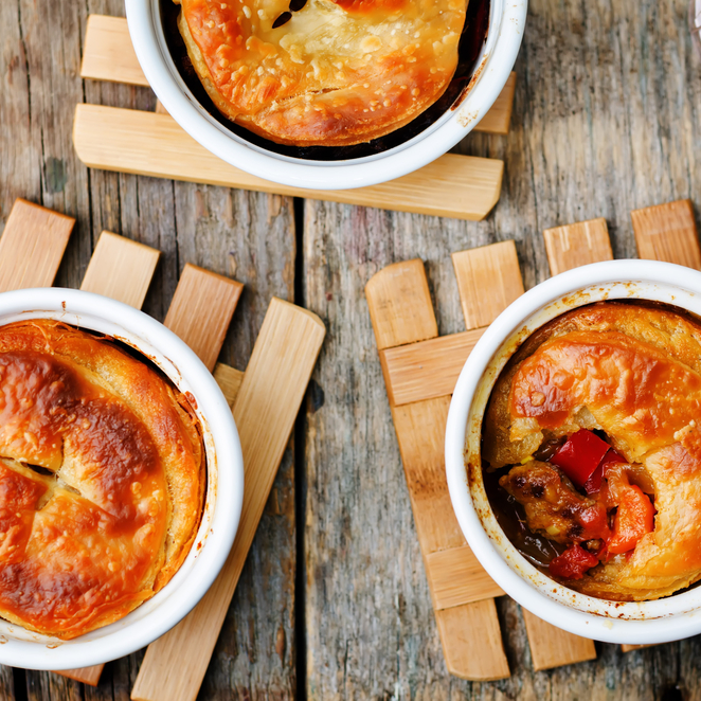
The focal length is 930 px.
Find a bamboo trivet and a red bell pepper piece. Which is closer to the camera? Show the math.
Bamboo trivet: pixel (443, 361), depth ~ 27.7 cm
Red bell pepper piece: pixel (630, 520), depth ~ 24.1 cm
Depths: 24.1 < 27.7
Answer: red bell pepper piece
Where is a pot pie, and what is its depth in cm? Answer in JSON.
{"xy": [50, 478], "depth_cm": 24.4}
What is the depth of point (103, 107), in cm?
27.5
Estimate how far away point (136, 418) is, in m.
0.24
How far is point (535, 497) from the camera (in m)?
0.25
